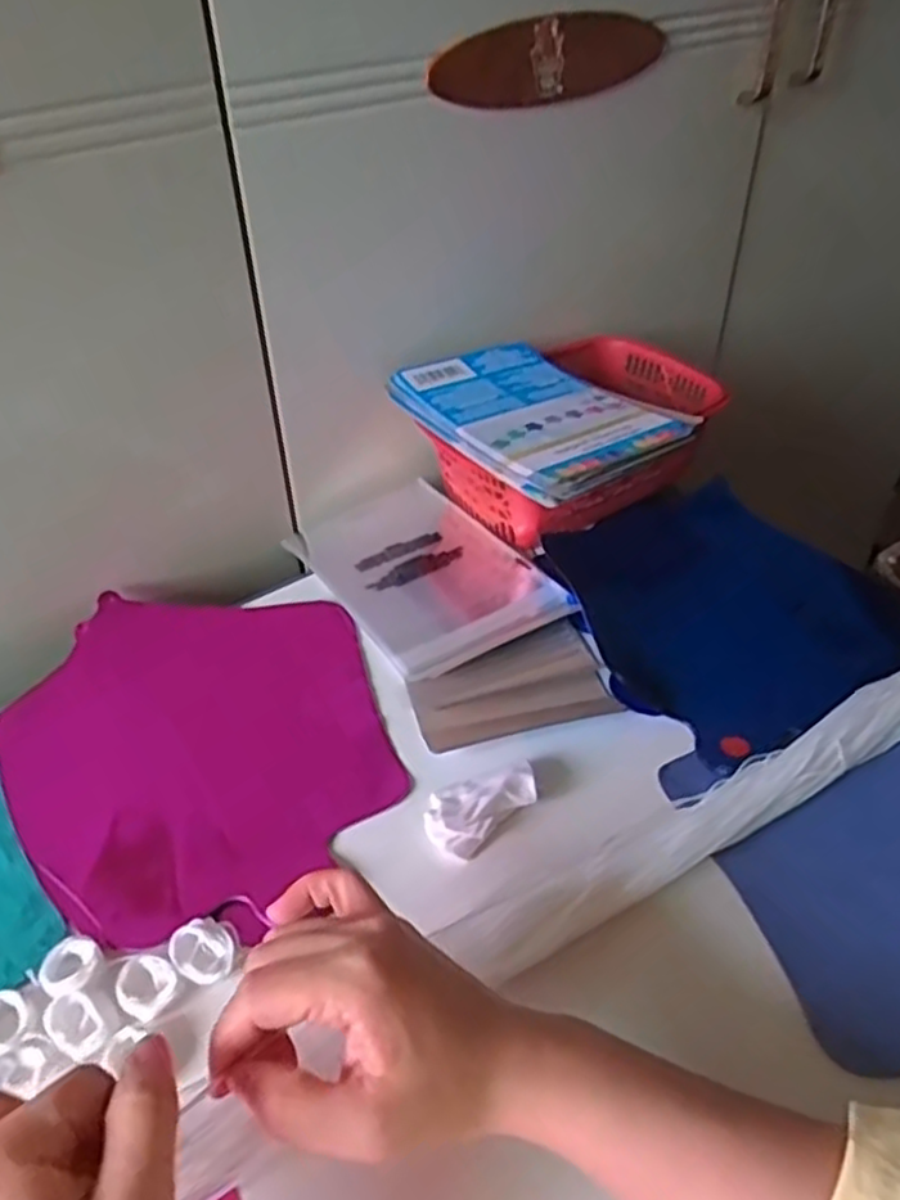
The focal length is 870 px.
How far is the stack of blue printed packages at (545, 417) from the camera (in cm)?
57.9
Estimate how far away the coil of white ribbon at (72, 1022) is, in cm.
36.5
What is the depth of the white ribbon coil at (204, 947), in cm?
38.8
